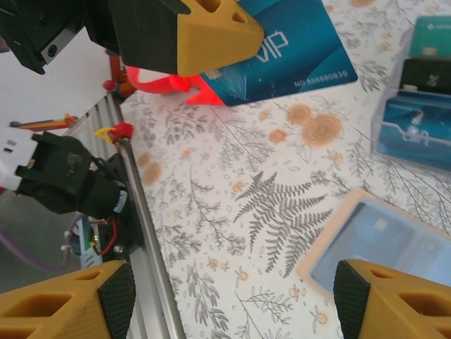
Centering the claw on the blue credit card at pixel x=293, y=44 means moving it 2.6 cm right and 6.1 cm up.
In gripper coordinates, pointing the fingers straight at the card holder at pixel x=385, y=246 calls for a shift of 13.2 cm right and 10.7 cm down.
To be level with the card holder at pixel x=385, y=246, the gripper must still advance 13.4 cm.
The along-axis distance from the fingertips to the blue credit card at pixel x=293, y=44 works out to 7.3 cm.
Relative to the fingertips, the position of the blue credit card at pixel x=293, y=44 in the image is higher.
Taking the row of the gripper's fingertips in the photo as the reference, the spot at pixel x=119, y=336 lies below it.
